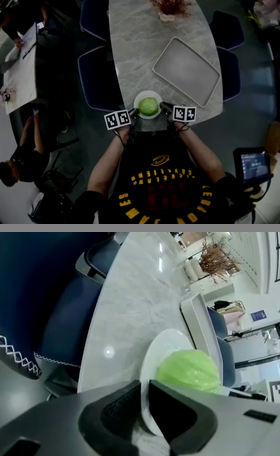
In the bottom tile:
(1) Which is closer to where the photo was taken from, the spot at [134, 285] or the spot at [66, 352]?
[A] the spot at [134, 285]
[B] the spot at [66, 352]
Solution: [A] the spot at [134, 285]
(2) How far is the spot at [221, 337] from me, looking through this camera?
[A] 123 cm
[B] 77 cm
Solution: [B] 77 cm
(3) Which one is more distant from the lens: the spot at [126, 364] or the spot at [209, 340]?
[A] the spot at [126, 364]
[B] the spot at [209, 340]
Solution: [B] the spot at [209, 340]
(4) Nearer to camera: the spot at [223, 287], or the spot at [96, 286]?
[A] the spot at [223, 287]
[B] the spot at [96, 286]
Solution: [B] the spot at [96, 286]
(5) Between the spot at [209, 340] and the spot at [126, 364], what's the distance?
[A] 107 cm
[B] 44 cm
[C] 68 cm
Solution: [B] 44 cm
